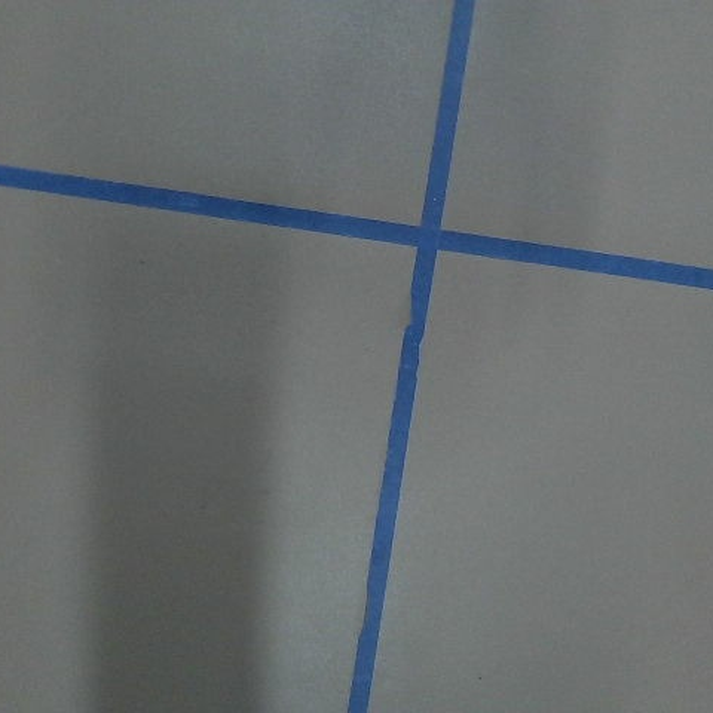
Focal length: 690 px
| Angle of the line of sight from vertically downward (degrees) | 3 |
